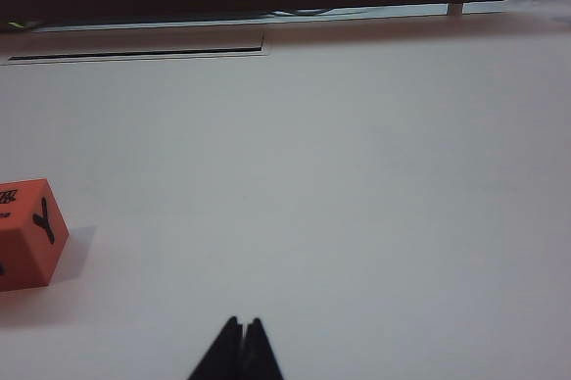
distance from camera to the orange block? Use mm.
264 mm
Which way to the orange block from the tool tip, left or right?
left
